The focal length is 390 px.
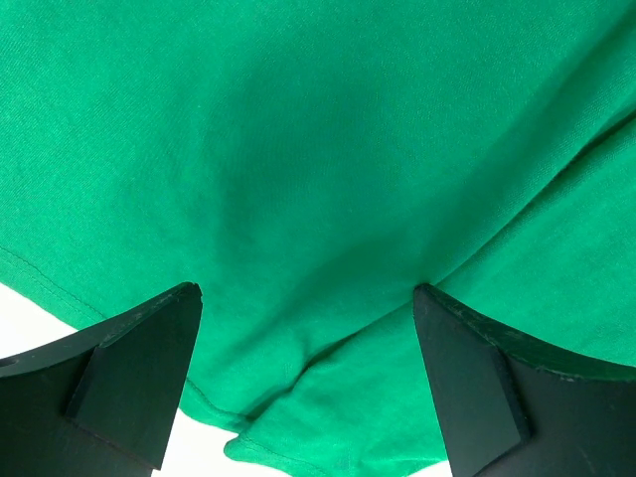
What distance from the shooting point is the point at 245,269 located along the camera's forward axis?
0.170 metres

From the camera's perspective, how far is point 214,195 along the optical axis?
0.500ft

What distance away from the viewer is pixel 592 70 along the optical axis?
11.1cm

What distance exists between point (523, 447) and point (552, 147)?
91 mm

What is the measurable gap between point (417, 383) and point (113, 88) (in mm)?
181

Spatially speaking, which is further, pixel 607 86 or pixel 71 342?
pixel 607 86

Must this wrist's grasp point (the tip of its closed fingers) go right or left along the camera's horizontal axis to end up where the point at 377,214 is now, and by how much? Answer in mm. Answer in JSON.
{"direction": "right", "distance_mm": 27}

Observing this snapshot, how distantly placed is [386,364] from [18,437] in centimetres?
14.8

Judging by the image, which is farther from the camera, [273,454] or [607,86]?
[273,454]

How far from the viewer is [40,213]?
0.548ft

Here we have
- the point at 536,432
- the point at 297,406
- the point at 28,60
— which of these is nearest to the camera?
the point at 536,432

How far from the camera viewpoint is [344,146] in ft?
0.445

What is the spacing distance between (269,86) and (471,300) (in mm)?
114

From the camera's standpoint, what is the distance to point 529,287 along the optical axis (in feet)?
0.507

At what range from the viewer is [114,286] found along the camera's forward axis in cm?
18.5

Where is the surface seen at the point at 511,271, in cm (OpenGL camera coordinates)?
(7.4, -1.1, -15.0)

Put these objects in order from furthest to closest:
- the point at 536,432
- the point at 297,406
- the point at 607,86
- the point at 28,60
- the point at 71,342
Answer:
the point at 297,406, the point at 28,60, the point at 607,86, the point at 71,342, the point at 536,432

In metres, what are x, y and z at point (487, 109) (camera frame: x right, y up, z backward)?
(0.053, 0.043, -0.123)

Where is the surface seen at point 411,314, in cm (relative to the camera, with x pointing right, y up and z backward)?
(3.9, -3.0, -16.6)

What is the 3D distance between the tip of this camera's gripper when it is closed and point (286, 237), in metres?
0.022

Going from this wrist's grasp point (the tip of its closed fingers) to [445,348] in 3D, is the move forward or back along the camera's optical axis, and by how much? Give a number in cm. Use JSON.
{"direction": "back", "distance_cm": 4.0}

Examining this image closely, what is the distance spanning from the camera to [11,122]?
0.147 meters

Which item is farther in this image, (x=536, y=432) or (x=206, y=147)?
(x=206, y=147)

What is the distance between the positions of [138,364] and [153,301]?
2.5 cm

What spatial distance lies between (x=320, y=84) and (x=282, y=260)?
0.236 feet

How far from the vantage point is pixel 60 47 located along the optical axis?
0.129 m

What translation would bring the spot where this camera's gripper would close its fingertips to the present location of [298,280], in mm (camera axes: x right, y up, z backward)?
(-4, 0, -19)
